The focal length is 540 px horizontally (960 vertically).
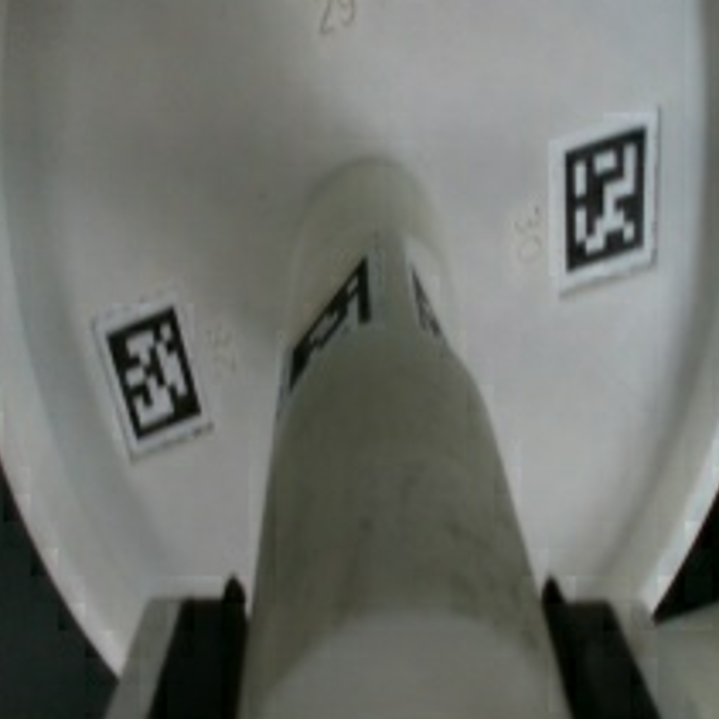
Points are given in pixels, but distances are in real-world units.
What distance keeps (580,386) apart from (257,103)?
101mm

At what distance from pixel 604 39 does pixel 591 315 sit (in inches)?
1.66

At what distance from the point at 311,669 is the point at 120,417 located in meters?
0.12

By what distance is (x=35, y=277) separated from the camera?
145 mm

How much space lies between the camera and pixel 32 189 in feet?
0.46

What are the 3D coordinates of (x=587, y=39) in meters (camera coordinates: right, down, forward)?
(0.055, -0.043, 0.128)

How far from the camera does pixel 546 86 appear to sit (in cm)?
13.2

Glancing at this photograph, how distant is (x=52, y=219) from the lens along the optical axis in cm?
14.1

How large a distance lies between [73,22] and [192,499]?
0.267 feet

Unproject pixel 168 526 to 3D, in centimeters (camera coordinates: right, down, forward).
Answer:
(-6.0, 3.0, 17.0)

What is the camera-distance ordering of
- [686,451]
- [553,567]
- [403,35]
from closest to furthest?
[403,35], [686,451], [553,567]

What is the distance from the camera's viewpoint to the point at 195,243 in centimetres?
14.3

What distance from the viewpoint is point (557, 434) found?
6.32 inches

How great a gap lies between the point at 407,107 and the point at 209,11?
0.05m

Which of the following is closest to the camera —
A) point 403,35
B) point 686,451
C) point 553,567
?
point 403,35

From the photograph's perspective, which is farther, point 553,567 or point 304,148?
point 553,567

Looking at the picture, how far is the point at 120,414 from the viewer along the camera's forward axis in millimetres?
158

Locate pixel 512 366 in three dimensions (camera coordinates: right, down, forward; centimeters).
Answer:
(4.4, 0.1, 15.4)

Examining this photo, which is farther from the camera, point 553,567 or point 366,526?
point 553,567

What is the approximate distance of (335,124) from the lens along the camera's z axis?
0.13 m

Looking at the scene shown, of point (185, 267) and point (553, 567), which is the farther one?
point (553, 567)

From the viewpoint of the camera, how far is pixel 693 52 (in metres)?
0.13

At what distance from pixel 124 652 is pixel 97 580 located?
0.01m
